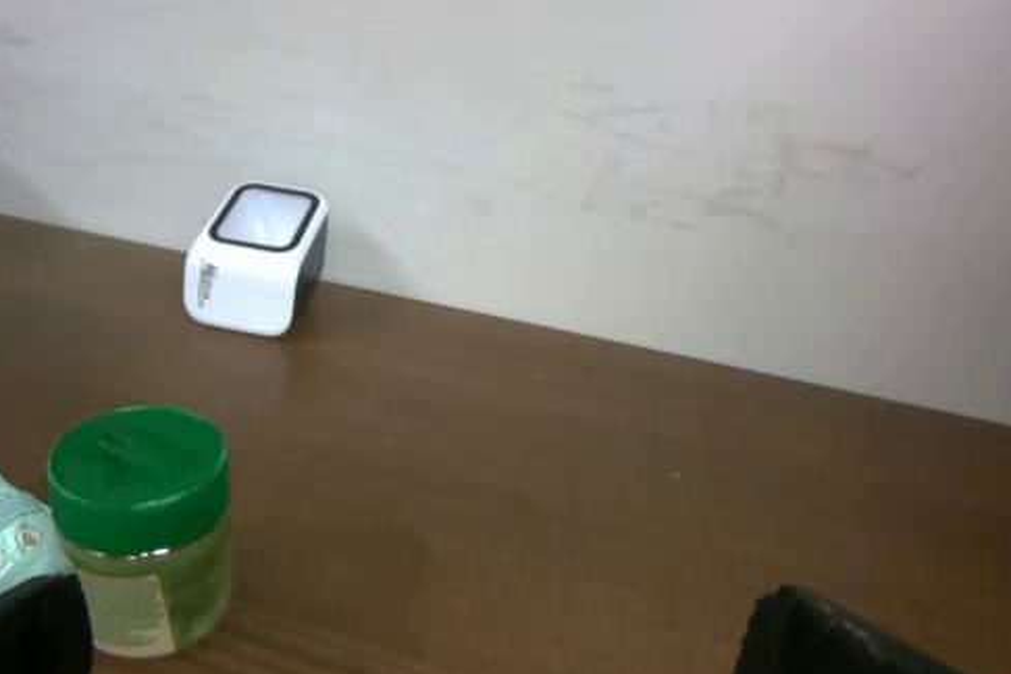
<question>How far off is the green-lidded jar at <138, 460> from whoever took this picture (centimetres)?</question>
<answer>25.8 cm</answer>
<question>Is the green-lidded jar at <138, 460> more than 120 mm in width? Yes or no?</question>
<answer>no</answer>
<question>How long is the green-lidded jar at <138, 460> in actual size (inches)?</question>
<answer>3.9 in</answer>
